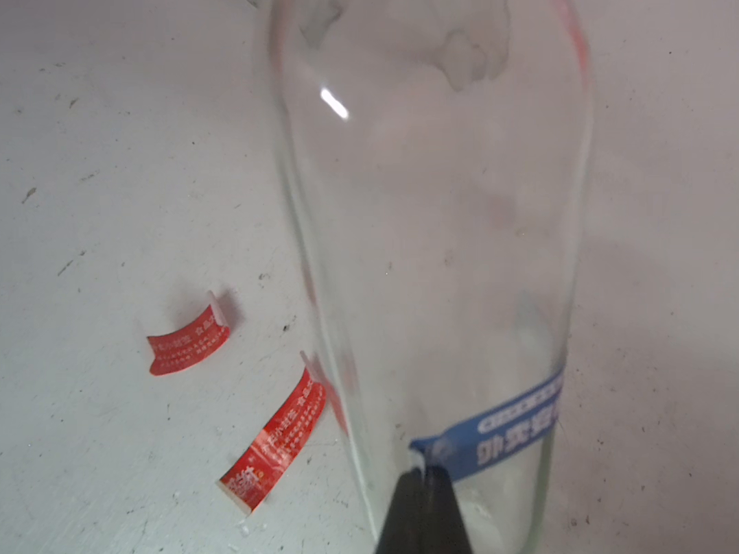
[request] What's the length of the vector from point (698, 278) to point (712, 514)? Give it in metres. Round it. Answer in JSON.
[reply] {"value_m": 0.10}
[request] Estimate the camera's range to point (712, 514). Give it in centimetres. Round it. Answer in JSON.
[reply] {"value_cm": 20}
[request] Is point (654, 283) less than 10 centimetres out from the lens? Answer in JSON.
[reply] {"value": false}
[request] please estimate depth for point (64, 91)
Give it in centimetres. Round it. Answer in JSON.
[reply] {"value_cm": 33}
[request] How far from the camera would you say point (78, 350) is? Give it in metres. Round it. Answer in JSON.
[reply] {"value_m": 0.27}
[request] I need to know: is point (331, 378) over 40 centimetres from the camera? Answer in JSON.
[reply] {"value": false}
